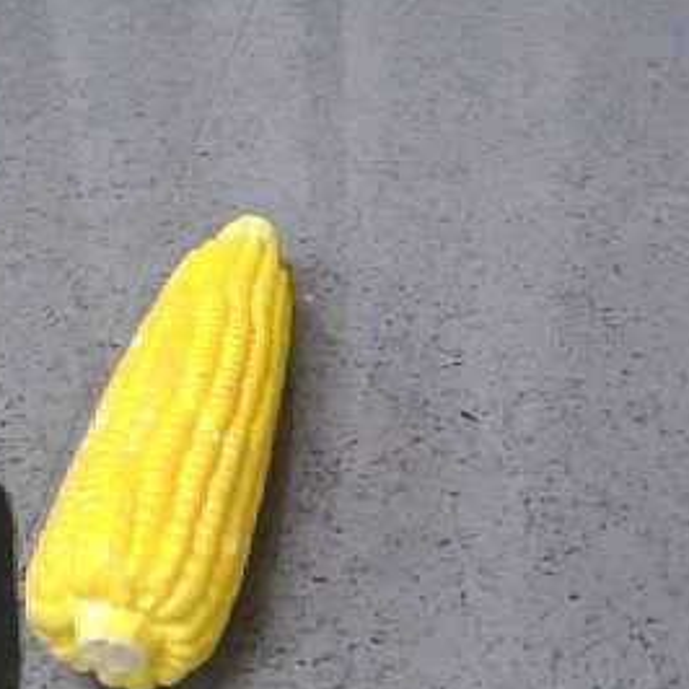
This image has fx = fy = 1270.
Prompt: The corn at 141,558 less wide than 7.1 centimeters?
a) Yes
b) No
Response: a

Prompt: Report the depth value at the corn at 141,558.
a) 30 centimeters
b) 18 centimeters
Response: a

